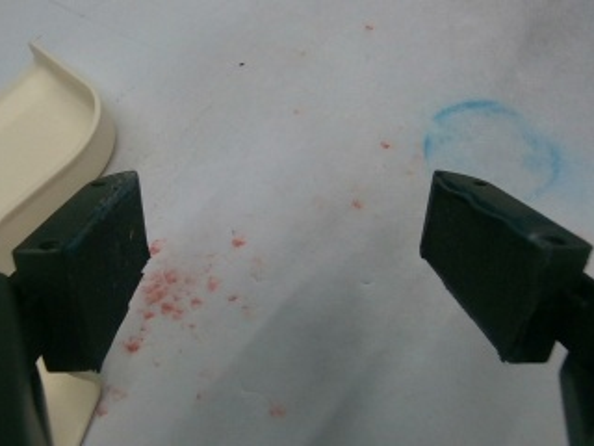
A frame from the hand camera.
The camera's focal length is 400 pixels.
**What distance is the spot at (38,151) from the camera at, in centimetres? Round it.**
18 centimetres.

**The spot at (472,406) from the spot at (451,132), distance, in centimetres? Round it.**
10 centimetres or so.

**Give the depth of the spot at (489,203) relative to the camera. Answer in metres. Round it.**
About 0.09 metres from the camera.

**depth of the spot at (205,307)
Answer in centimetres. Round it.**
14 centimetres or so.

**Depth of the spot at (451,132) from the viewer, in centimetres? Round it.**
Close to 16 centimetres.

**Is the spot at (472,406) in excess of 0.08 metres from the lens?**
Yep

